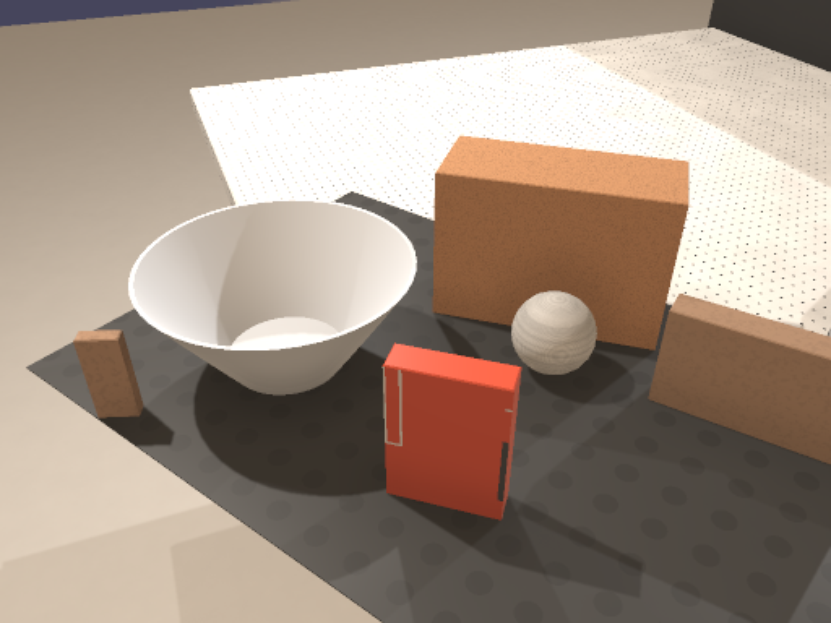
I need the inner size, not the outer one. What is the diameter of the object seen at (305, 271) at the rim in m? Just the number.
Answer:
0.177
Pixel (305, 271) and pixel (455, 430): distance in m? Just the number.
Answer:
0.221
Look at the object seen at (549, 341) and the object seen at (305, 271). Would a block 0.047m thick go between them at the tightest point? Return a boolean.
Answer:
true
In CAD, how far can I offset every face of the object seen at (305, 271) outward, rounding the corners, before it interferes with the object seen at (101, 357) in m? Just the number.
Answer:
0.017
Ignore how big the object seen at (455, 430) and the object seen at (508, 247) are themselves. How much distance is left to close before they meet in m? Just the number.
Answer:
0.160
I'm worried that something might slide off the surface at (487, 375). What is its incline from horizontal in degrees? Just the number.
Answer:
1
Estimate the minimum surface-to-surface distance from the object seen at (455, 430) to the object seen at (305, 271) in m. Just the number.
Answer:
0.041
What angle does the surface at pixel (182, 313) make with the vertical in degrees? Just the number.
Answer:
33
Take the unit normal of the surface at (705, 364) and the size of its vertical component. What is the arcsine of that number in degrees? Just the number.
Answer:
0
